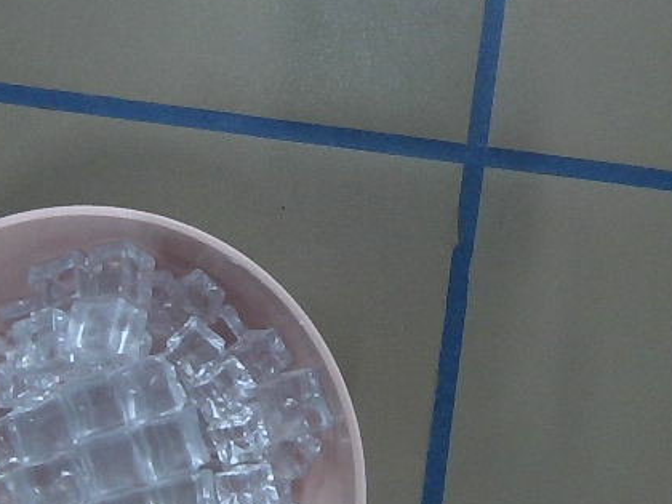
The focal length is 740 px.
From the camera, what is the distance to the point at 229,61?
14.40 inches

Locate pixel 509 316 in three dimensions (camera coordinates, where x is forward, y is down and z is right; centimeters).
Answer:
(36.0, 3.1, 8.4)

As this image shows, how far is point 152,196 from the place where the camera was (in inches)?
14.17

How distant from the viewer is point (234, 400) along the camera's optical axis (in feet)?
0.98

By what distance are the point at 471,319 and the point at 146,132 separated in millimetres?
183

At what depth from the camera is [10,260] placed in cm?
28.7

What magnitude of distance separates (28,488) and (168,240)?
4.60 inches

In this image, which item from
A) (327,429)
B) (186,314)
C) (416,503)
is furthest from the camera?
(416,503)

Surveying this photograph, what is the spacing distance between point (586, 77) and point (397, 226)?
0.391 ft

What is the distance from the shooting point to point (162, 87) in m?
0.36

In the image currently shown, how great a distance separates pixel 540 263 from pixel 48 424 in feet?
0.77

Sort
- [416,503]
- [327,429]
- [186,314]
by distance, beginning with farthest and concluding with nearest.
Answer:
[416,503], [186,314], [327,429]

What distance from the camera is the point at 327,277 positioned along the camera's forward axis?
0.36 m

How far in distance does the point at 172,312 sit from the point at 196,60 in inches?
5.28

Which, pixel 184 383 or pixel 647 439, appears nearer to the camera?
pixel 184 383

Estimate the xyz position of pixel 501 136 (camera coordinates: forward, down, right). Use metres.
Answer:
(0.366, -0.057, 0.081)

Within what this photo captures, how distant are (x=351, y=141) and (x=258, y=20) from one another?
0.08 m

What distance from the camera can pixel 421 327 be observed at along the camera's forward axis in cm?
35.9

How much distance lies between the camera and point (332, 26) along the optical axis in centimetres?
36.8

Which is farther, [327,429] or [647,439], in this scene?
[647,439]

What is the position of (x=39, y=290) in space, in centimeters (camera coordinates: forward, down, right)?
(30.4, 1.6, -12.3)

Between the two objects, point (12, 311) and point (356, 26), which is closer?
point (12, 311)

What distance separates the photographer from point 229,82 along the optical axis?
1.197 ft
